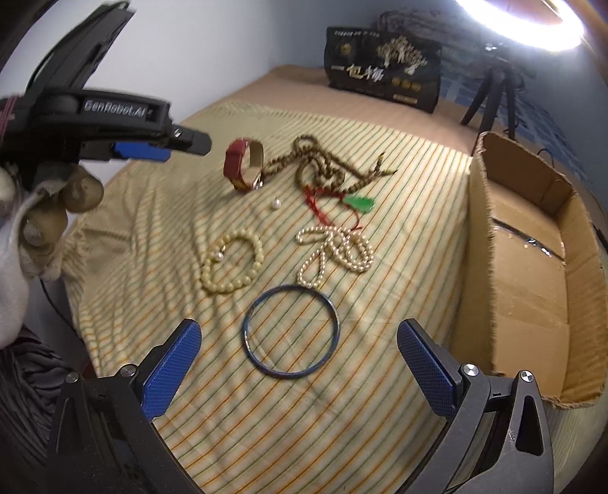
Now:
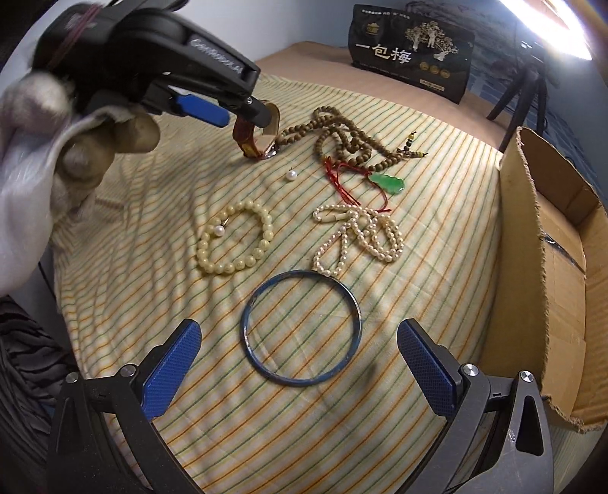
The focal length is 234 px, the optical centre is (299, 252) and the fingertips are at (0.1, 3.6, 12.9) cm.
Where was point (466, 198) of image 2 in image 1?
[433, 208]
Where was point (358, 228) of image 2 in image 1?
[334, 246]
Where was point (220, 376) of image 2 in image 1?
[228, 375]
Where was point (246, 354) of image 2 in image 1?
[248, 355]
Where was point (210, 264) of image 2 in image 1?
[213, 284]
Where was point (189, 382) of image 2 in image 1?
[201, 383]
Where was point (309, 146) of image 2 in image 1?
[291, 175]
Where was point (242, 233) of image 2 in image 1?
[238, 257]
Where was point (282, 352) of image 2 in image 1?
[276, 352]
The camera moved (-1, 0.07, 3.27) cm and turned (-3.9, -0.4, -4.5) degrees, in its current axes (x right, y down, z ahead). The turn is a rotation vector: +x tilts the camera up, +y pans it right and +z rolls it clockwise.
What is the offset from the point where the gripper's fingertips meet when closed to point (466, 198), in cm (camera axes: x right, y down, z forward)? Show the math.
In image 1: (433, 208)
Lens distortion: too large to triangulate
Depth by eye ≈ 16.6 cm
Right of the camera ≈ 14.9 cm
Down from the camera ≈ -4.8 cm
Offset = (right, down, depth) − fingertips = (14.9, -4.8, 16.6) − (0.1, 3.6, 12.9) = (14.8, -8.4, 3.7) cm
Between the fingers? no
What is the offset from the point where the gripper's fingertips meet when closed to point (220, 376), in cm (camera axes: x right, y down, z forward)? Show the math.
In image 1: (228, 375)
Lens distortion: noticeable, but triangulation still works here
Without the rotation = (228, 375) rotated by (3.9, 0.4, 4.5) degrees = (223, 350)
Shift in y = 350 − 376 = -26 px
Pixels from centre = 350 − 252 = 98 px
Depth = (focal length × move down − pixels from centre × move ahead) ÷ shift = (234 × 0.07 − 98 × 3.27) ÷ (-26) = (16.38 − 320.46) ÷ (-26) = -304.08 ÷ (-26) = 11.7 cm
Right of the camera ≈ -4.6 cm
Down from the camera ≈ 7.2 cm
Offset = (right, down, depth) − fingertips = (-4.6, 7.2, 11.7) − (0.1, 3.6, 12.9) = (-4.7, 3.6, -1.2) cm
Between the fingers? no
